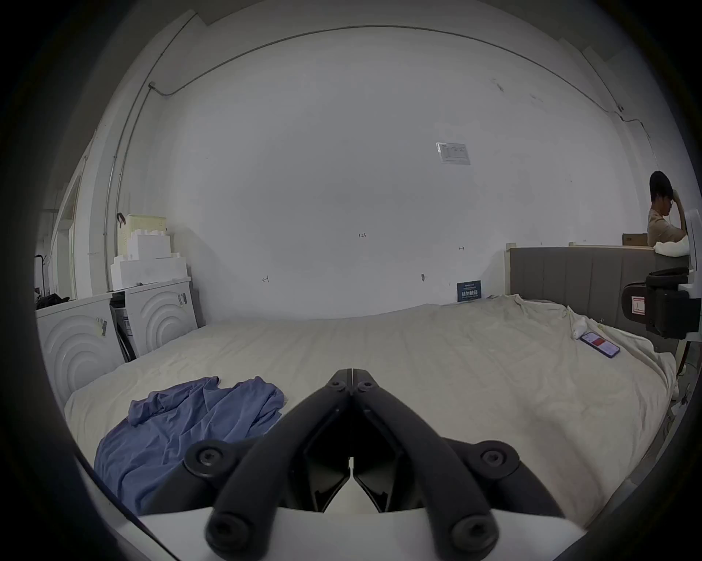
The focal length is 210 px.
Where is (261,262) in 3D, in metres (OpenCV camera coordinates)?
(-0.580, -0.119, 1.253)

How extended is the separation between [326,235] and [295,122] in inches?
34.15

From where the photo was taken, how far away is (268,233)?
122.8cm

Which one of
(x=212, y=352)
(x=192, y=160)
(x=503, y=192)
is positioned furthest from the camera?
(x=192, y=160)

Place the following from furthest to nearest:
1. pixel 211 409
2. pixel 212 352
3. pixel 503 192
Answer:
1. pixel 503 192
2. pixel 212 352
3. pixel 211 409

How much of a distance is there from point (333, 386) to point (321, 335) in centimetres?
84.6

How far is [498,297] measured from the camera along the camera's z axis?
104.1 cm

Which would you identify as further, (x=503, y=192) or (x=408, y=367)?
(x=503, y=192)

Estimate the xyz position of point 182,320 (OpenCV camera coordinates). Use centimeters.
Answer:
(-112.2, 26.1, 106.1)

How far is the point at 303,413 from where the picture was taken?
0.227ft

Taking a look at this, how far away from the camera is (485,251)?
1.145 meters

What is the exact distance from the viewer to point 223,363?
2.055ft

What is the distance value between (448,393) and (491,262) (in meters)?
1.080

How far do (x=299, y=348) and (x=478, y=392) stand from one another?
626 mm

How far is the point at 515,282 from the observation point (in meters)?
0.991

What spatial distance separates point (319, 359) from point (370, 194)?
953 millimetres

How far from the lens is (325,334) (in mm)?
899

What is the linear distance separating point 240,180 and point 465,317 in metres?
1.600

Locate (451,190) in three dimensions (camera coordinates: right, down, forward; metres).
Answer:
(0.621, -0.567, 1.119)

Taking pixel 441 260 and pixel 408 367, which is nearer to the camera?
pixel 408 367

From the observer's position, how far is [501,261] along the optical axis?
1.141 m

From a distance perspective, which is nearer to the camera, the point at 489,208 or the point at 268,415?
the point at 268,415

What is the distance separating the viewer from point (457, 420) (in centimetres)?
31.4
